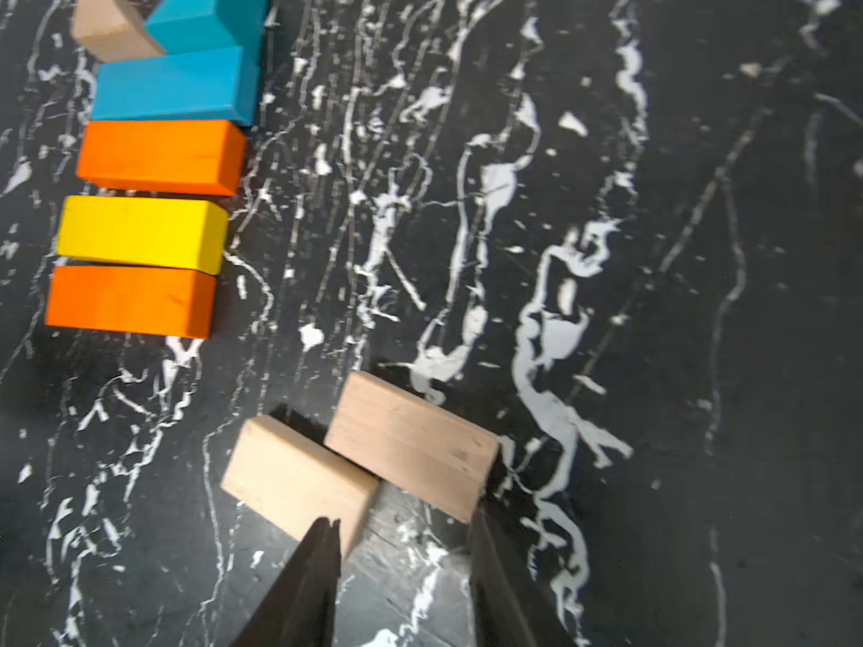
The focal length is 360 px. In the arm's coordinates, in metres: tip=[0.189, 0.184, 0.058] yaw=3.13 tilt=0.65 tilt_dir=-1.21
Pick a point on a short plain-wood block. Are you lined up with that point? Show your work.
Short plain-wood block: at (418, 446)
Going straight down, the gripper lands at: (432, 496)
Gap right in the image ≈ -0.005 m
Gap up in the image ≈ 0.015 m
Image right, in the arm's axes = (cos(yaw), sin(yaw)) = (cos(3.13), sin(3.13)) = (-1.000, 0.012)
Image up, in the arm's axes = (-sin(yaw), cos(yaw)) = (-0.012, -1.000)
Move = gap right · image right + gap up · image up = -0.005 · (-1.000, 0.012) + 0.015 · (-0.012, -1.000) = (0.005, -0.015) m
New position = tip + move = (0.189, 0.184) + (0.005, -0.015) = (0.194, 0.169) m
Length of the move = √(0.005² + (-0.015)²) = 0.016 m
Lined up (within 0.02 m)? 0.016 < 0.02, so yes
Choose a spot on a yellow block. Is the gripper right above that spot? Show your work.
Yellow block: at (159, 232)
Going straight down, the gripper lands at: (432, 496)
Gap right in the image ≈ -0.128 m
Gap up in the image ≈ 0.100 m
Image right, in the arm's axes = (cos(yaw), sin(yaw)) = (cos(3.13), sin(3.13)) = (-1.000, 0.012)
Image up, in the arm's axes = (-sin(yaw), cos(yaw)) = (-0.012, -1.000)
Move = gap right · image right + gap up · image up = -0.128 · (-1.000, 0.012) + 0.100 · (-0.012, -1.000) = (0.127, -0.102) m
New position = tip + move = (0.189, 0.184) + (0.127, -0.102) = (0.316, 0.082) m
Length of the move = √(0.127² + (-0.102)²) = 0.163 m
Lined up (within 0.02 m)? 0.163 ≥ 0.02, so no
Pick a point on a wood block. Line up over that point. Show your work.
Wood block: at (292, 479)
Going straight down, the gripper lands at: (432, 496)
Gap right in the image ≈ -0.054 m
Gap up in the image ≈ 0.001 m
Image right, in the arm's axes = (cos(yaw), sin(yaw)) = (cos(3.13), sin(3.13)) = (-1.000, 0.012)
Image up, in the arm's axes = (-sin(yaw), cos(yaw)) = (-0.012, -1.000)
Move = gap right · image right + gap up · image up = -0.054 · (-1.000, 0.012) + 0.001 · (-0.012, -1.000) = (0.054, -0.002) m
New position = tip + move = (0.189, 0.184) + (0.054, -0.002) = (0.243, 0.182) m
Length of the move = √(0.054² + (-0.002)²) = 0.054 m
Lined up before the move (within 0.02 m)? 0.054 ≥ 0.02, so no
